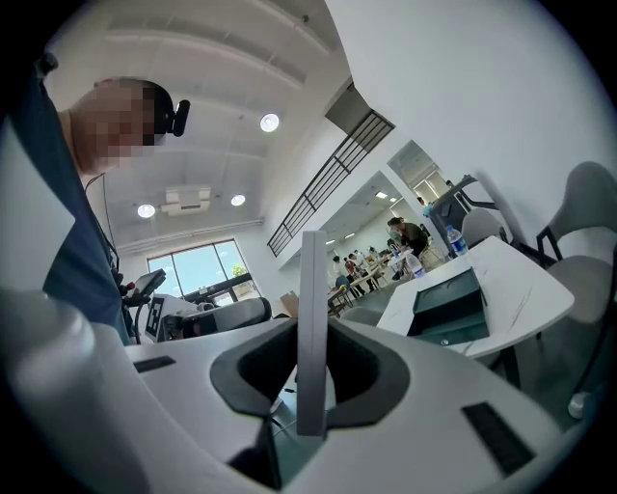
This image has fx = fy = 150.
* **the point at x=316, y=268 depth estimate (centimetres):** 10.0
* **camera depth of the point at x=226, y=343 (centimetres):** 5.9
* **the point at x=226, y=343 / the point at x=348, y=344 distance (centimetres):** 6.4
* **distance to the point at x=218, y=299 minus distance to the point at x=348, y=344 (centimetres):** 321.4
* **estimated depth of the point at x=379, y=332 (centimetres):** 7.2
